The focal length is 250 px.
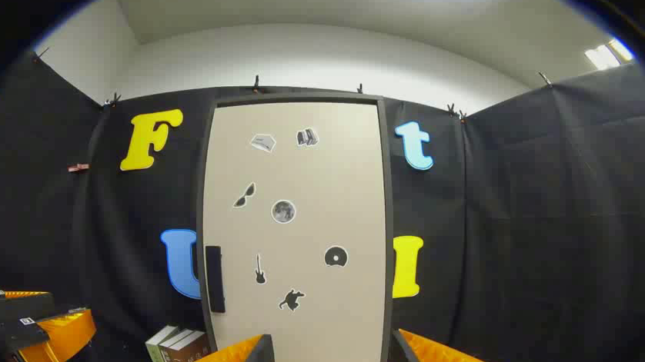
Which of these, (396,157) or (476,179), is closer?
(476,179)

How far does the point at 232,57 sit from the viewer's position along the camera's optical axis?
3.981 feet

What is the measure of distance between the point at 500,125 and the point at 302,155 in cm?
90.5

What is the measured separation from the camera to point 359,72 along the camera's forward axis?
1.519 meters

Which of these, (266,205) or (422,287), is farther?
(422,287)

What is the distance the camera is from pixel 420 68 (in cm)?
177.1

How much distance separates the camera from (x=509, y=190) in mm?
769

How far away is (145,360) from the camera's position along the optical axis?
57.4 centimetres

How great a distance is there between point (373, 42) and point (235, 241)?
1965mm

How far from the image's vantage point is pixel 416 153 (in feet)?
3.819

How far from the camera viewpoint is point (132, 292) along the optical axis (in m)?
0.686

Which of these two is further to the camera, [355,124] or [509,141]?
[509,141]

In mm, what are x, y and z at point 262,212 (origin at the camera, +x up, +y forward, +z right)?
(-64, 445, -111)

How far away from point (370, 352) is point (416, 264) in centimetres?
76.3

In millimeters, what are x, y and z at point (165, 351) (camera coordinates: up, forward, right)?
(-457, 379, -408)

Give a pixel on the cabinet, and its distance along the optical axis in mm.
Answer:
(295, 248), 428 mm

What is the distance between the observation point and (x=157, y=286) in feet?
2.437

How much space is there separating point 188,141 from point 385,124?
837mm
